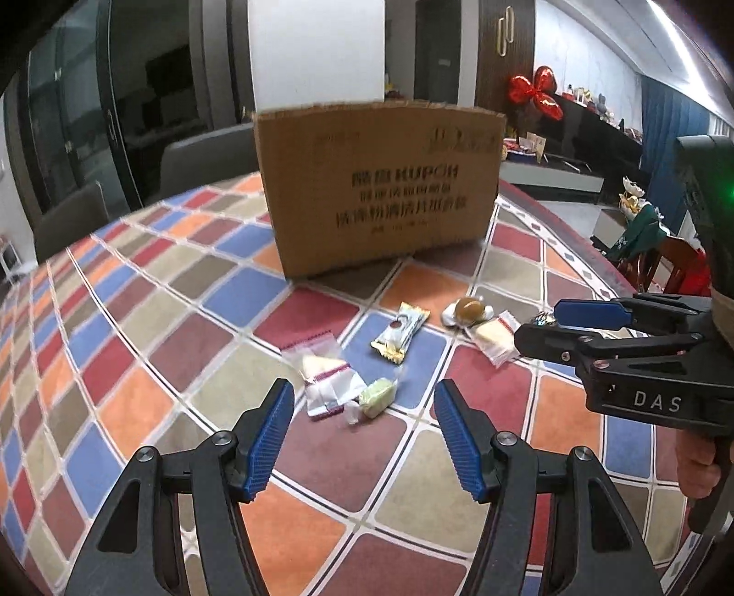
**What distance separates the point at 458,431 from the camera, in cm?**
8.6 centimeters

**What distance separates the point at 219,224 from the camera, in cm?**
35.5 centimeters

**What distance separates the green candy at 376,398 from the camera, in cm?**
16.4 centimeters

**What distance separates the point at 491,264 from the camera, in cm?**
27.8 centimeters

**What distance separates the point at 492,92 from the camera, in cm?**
165.3 centimeters

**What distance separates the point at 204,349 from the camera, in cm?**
20.6 centimeters

